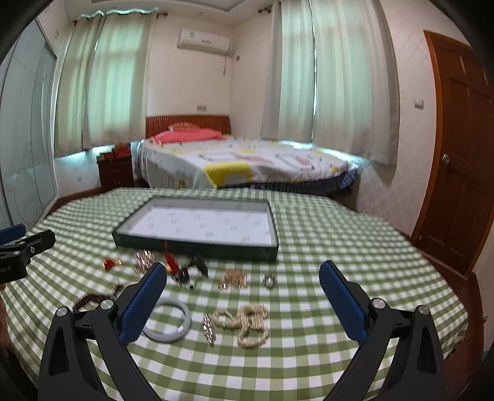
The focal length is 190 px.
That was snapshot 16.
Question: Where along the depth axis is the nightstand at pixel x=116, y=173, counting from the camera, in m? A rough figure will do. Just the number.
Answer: 1.89

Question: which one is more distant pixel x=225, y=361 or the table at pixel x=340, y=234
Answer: table at pixel x=340, y=234

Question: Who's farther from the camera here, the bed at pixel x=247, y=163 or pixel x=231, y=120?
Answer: pixel x=231, y=120

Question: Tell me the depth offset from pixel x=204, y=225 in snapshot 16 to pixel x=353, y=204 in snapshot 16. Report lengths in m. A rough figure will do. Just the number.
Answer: 1.15

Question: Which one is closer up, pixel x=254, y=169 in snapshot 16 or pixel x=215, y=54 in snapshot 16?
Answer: pixel x=254, y=169 in snapshot 16

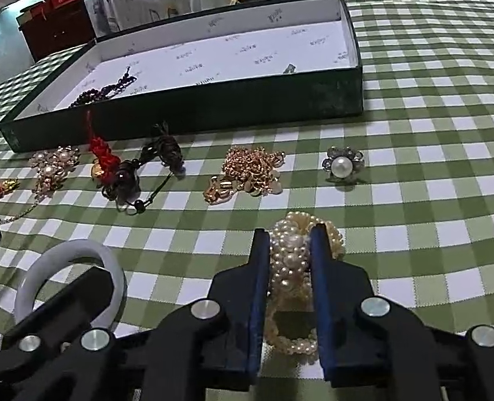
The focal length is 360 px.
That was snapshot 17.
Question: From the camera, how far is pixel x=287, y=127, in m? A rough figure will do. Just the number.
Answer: 0.23

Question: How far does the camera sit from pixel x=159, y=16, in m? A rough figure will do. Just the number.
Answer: 0.86

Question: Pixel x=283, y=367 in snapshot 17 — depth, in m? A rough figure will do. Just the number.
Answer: 0.12

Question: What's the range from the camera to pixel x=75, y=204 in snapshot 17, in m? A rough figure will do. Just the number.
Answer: 0.23

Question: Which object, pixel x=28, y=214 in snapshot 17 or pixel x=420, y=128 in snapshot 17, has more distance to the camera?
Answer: pixel x=28, y=214 in snapshot 17

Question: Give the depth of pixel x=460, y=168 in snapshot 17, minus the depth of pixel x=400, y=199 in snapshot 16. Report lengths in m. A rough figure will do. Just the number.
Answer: -1.04

